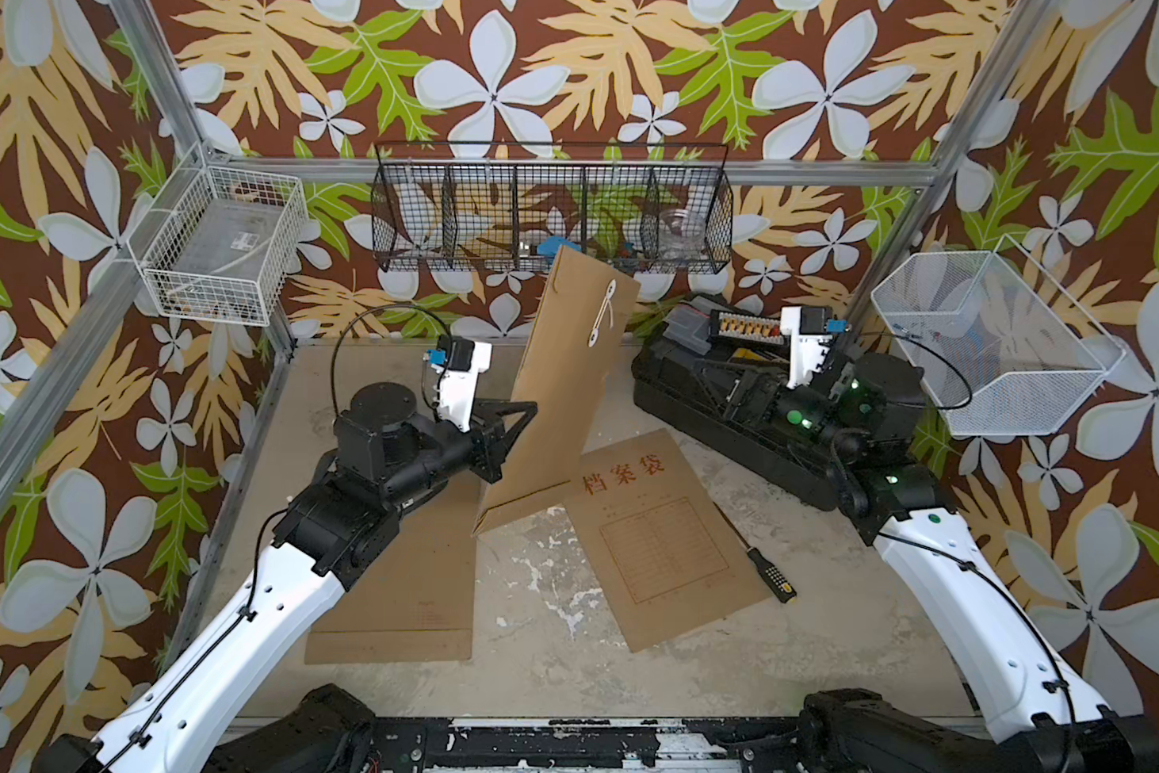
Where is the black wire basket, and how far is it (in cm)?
(518, 206), 98.5 cm
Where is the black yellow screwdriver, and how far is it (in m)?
(785, 591), 0.869 m
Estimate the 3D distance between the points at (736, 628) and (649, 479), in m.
0.272
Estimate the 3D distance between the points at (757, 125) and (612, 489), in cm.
63.0
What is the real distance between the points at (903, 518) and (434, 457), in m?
0.431
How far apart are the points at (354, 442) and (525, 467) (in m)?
0.230
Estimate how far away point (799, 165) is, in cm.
95.9
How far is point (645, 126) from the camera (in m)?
0.912
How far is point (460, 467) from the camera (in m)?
0.583
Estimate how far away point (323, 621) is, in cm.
86.8
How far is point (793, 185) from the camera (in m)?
0.988
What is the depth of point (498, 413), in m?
0.599
